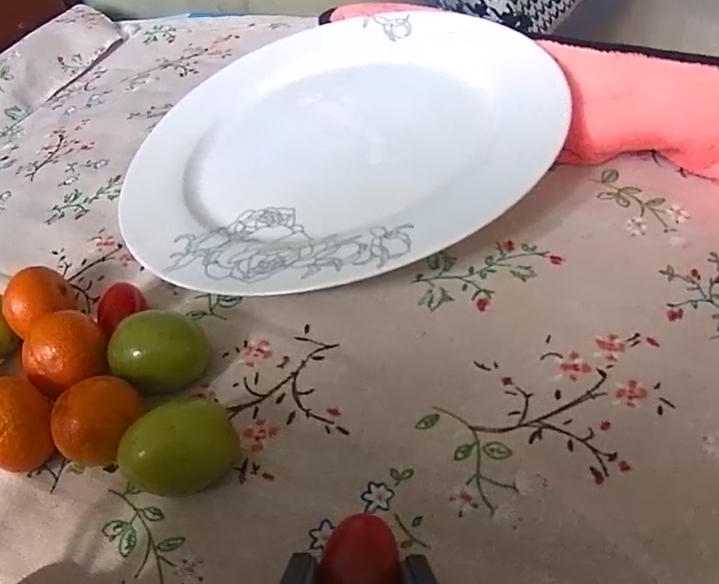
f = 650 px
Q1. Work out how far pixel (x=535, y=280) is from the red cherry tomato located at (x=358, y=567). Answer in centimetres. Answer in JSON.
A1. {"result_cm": 14}

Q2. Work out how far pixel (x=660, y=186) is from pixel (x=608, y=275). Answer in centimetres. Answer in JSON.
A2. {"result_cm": 6}

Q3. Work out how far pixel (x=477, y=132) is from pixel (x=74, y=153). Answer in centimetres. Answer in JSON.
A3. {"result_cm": 24}

